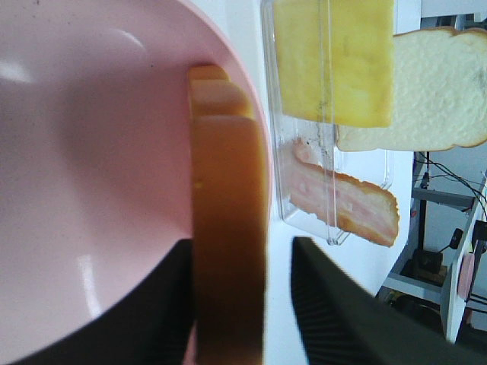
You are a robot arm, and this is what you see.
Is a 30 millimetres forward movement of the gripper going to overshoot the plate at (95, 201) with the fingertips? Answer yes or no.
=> no
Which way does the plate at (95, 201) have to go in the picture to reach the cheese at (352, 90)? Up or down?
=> up
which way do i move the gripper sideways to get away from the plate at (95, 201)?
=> right
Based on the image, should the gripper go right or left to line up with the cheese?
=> right
